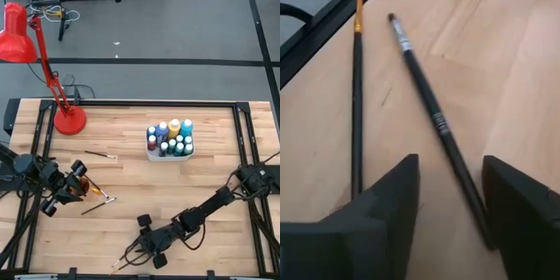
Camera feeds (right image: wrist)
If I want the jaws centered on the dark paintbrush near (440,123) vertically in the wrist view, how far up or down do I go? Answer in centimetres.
Shift 2.4cm up to line up.
